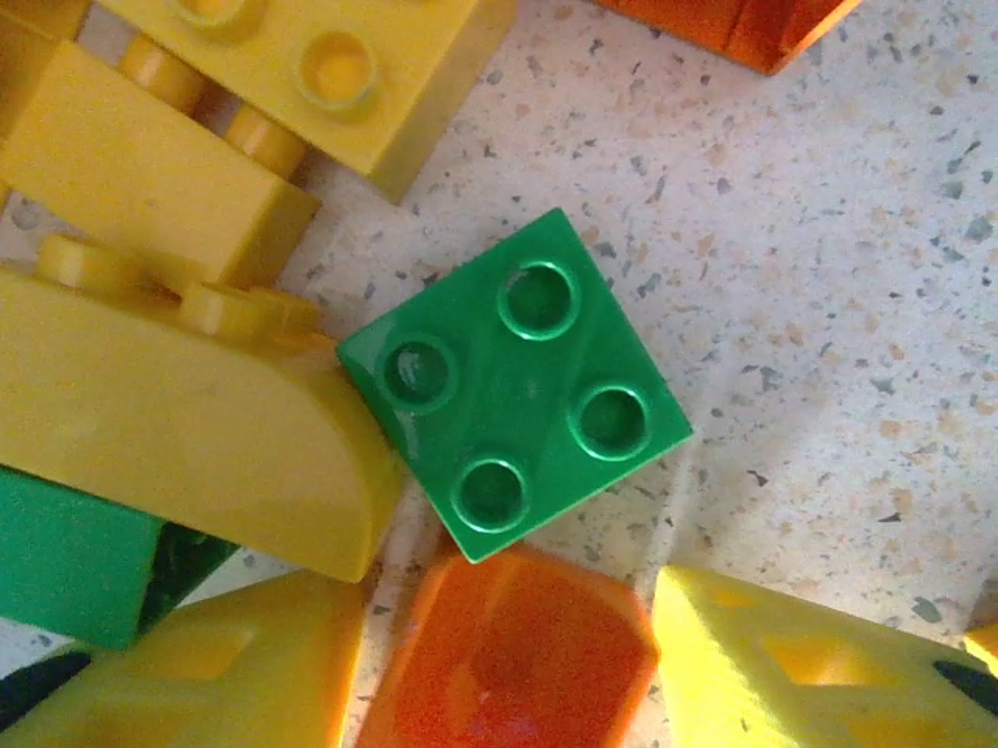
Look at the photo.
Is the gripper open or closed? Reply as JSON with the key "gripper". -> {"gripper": "open"}
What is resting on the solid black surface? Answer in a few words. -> The surface is pale and speckled, not black
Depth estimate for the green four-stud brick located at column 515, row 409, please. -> Roughly 7.0 cm from the viewpoint.
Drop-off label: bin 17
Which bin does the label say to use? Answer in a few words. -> Bin 17
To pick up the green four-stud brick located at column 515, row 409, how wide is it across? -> Best guess: 3.0 cm.
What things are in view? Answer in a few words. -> Toy bricks, gripper fingers, a speckled surface
